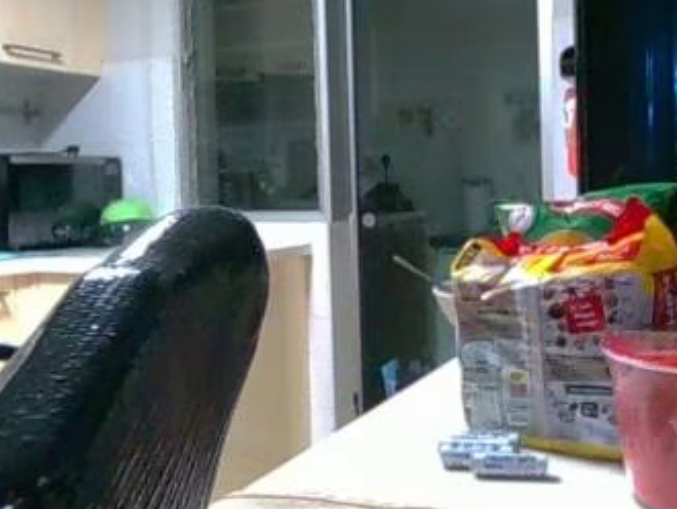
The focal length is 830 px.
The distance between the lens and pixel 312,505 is 18.2 inches.
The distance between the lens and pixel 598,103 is 26.0 inches.
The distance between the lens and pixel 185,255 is 3.3 inches.
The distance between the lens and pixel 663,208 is 23.0 inches.
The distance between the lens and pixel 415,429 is 23.4 inches.
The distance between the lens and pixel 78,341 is 2.7 inches.
